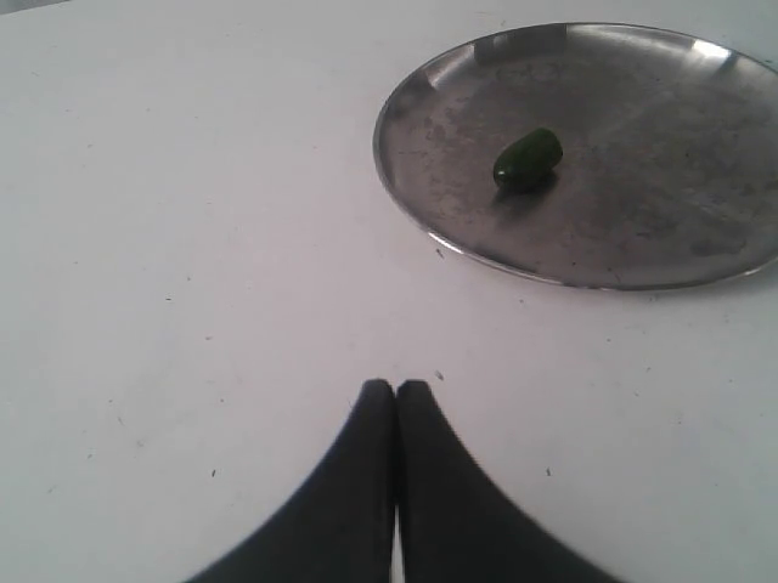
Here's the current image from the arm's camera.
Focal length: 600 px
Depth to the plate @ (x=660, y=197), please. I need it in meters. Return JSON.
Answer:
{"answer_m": 0.316}
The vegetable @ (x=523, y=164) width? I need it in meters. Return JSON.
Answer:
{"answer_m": 0.024}
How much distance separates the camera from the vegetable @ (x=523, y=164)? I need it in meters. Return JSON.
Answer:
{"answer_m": 0.319}
